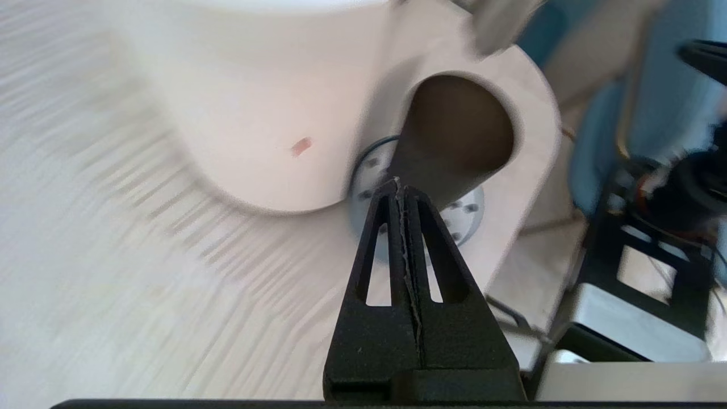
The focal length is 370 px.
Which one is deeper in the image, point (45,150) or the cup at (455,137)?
Point (45,150).
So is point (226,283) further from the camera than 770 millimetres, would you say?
No.
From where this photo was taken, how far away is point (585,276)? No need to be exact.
Roughly 44 centimetres.
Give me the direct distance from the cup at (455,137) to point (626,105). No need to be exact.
Roughly 78 centimetres.
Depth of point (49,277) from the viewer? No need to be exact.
Roughly 32 centimetres.
